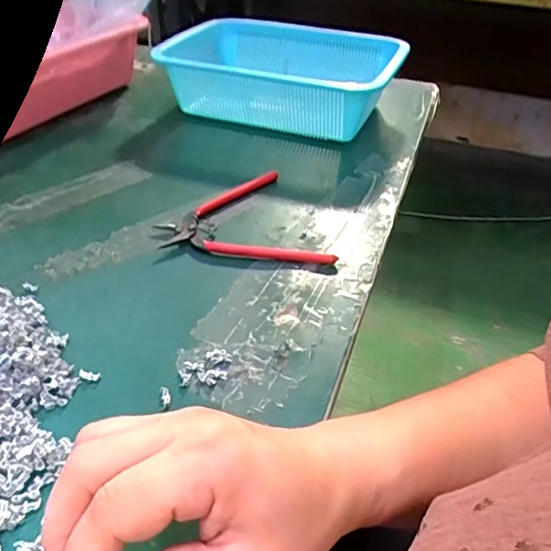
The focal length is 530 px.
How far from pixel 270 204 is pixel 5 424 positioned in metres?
0.277

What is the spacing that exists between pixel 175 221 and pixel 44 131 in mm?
253

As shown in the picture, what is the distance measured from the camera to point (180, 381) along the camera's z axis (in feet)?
1.039

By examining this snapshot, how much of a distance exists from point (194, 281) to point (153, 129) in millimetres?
270

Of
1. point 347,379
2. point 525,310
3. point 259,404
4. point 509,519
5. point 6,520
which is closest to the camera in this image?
point 509,519

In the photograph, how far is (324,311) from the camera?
367mm

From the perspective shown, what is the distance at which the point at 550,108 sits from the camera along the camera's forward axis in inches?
86.66

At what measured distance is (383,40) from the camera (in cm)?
61.2

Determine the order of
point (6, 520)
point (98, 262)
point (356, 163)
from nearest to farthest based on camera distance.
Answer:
point (6, 520)
point (98, 262)
point (356, 163)

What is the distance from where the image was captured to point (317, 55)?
67.2 centimetres

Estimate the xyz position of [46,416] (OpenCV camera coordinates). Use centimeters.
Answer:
(-12.9, 8.0, 29.6)

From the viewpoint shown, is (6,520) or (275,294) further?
(275,294)

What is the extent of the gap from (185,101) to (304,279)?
0.307 m

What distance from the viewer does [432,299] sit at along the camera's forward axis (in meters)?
1.496

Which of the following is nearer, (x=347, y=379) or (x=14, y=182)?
(x=14, y=182)

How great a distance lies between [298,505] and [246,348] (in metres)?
0.156

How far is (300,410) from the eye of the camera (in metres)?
0.302

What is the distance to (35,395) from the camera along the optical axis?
30.0 cm

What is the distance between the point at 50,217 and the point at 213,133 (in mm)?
210

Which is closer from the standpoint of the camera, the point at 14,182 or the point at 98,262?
the point at 98,262

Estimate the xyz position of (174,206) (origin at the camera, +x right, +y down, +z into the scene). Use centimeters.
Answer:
(-9.0, -6.1, 46.9)

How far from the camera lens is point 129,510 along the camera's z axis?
173mm

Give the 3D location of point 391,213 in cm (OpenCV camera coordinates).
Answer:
(10.4, -5.6, 46.8)
